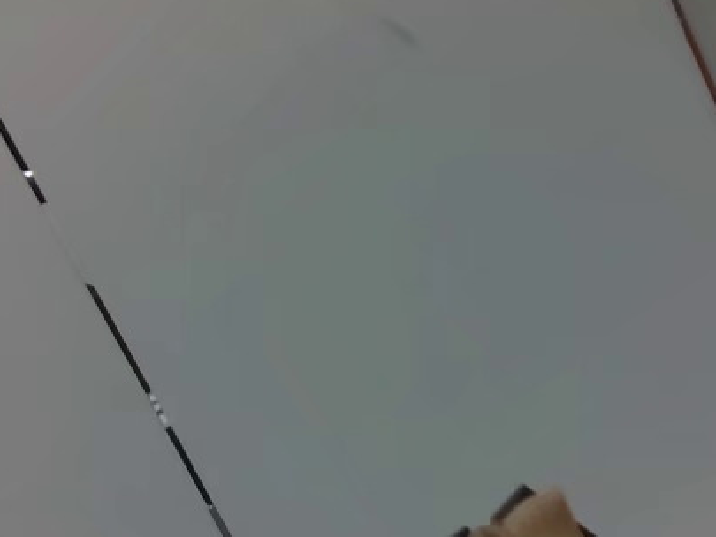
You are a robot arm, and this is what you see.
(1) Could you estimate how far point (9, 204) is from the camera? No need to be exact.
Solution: Somewhere near 60 cm.
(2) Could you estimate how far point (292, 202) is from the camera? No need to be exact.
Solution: Somewhere near 63 cm.
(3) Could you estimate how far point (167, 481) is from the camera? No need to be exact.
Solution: Somewhere near 63 cm.
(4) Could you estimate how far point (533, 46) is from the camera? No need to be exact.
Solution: Somewhere near 65 cm.
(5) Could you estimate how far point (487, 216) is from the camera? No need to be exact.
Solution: Somewhere near 65 cm.
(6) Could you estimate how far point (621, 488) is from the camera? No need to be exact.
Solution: Somewhere near 68 cm.
